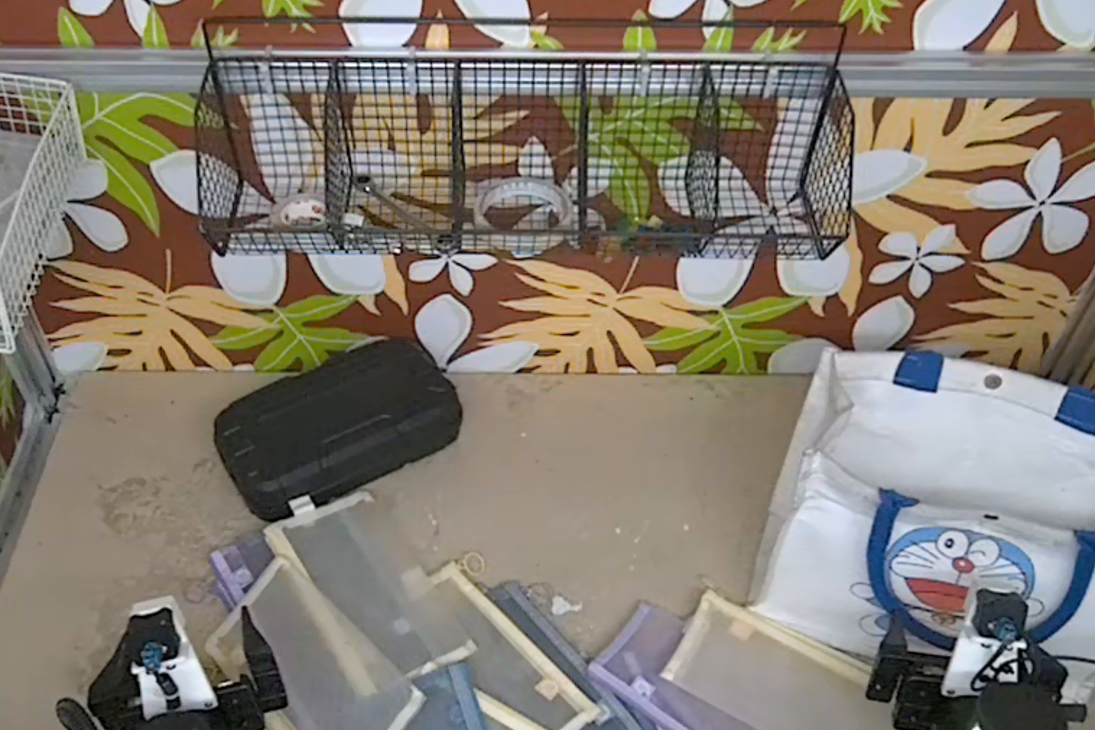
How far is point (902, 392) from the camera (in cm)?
95.1
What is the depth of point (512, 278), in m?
1.16
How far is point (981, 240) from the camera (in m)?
1.13
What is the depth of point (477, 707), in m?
0.92
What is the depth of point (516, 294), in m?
1.18
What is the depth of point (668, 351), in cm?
125.8
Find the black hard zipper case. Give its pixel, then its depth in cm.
(392, 409), 112.8 cm
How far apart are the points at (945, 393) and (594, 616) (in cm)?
38.2
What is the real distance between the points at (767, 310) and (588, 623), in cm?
43.6
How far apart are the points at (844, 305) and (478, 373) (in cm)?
42.5
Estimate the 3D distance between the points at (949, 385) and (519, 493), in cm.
43.8
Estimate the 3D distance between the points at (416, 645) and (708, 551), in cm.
32.2
